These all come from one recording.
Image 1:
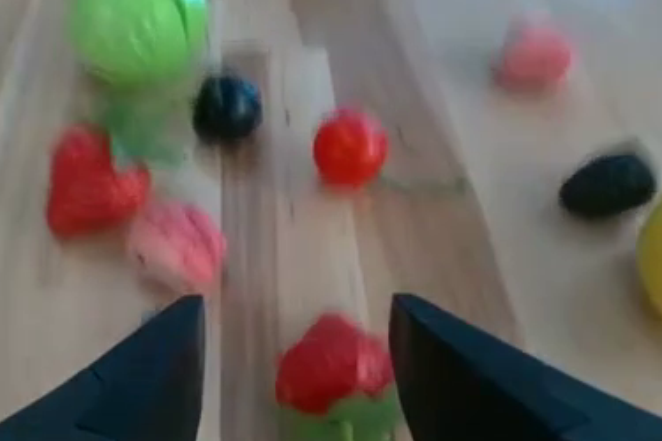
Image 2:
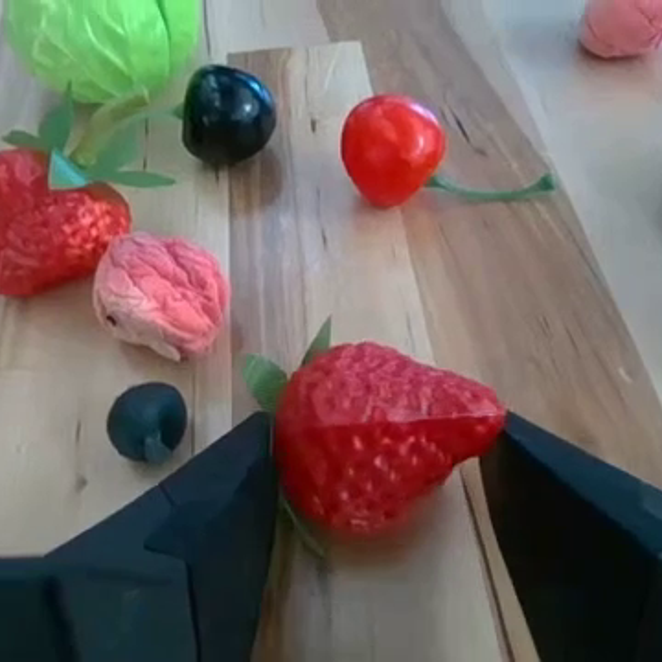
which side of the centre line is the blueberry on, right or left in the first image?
right
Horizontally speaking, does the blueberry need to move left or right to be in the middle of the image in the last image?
right
